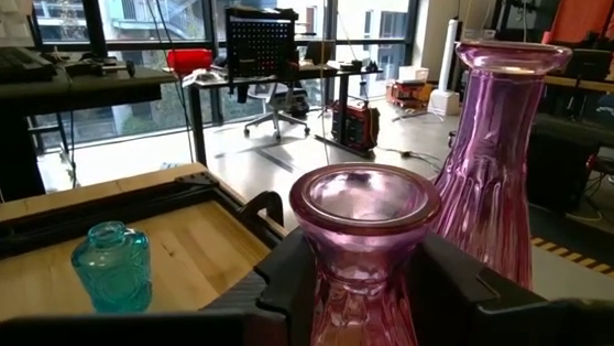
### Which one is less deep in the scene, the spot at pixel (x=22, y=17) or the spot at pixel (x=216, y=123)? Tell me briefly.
The spot at pixel (x=22, y=17), by the look of it.

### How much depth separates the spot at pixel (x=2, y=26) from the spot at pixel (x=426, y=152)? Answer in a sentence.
The spot at pixel (x=426, y=152) is farther by 0.93 m.

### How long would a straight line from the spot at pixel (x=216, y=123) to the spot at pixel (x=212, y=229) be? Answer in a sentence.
I'd say 3.26 m.

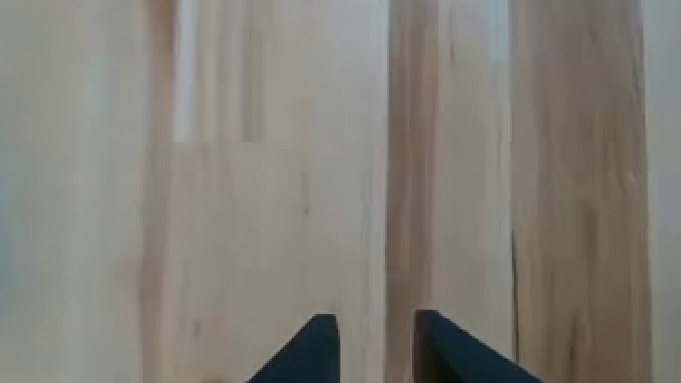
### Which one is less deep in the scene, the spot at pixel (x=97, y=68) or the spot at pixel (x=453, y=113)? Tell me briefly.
The spot at pixel (x=453, y=113), by the look of it.

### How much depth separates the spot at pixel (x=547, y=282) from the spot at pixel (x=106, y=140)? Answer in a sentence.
The spot at pixel (x=106, y=140) is farther by 0.04 m.

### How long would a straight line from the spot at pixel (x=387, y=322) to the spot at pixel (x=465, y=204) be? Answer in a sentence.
I'd say 0.05 m.

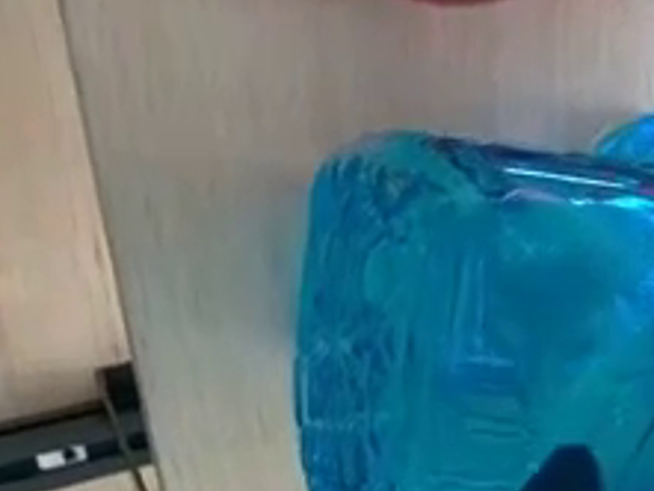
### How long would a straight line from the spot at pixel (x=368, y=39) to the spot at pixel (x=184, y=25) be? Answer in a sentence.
I'd say 0.04 m.

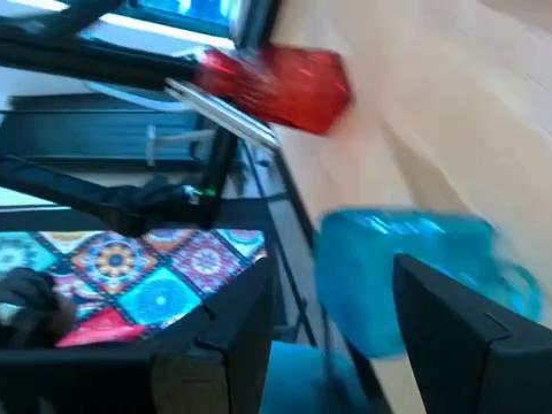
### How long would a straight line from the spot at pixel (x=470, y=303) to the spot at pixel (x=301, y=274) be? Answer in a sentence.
I'd say 2.02 m.

